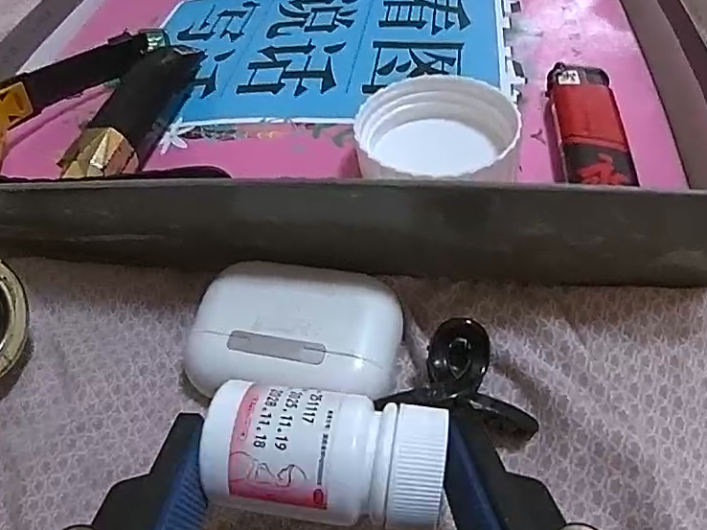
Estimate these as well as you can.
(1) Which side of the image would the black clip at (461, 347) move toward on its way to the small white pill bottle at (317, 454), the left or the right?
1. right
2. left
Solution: 2
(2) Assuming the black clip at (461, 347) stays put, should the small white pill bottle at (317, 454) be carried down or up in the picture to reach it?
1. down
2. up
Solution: 2
